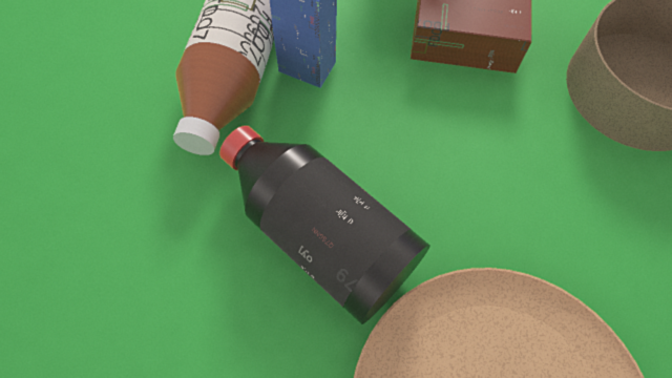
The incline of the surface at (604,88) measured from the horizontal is 90°.
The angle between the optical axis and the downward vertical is 26°.
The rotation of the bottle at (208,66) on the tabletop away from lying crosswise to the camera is 79°.
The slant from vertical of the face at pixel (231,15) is 82°.
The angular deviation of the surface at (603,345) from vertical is 67°.
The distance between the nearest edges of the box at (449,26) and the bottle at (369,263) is 5.4 in.
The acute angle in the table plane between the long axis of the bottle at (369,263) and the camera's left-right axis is 43°.
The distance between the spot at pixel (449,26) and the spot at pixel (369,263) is 8.6 in.
